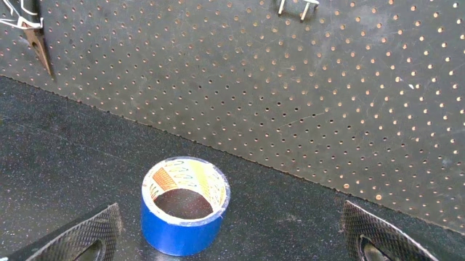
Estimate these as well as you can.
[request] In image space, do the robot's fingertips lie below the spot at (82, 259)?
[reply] no
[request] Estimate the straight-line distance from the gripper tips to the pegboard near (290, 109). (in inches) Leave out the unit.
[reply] 10.2
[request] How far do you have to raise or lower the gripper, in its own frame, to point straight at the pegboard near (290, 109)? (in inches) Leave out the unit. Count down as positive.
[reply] 2.2
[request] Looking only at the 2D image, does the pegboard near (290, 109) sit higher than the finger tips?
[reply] yes
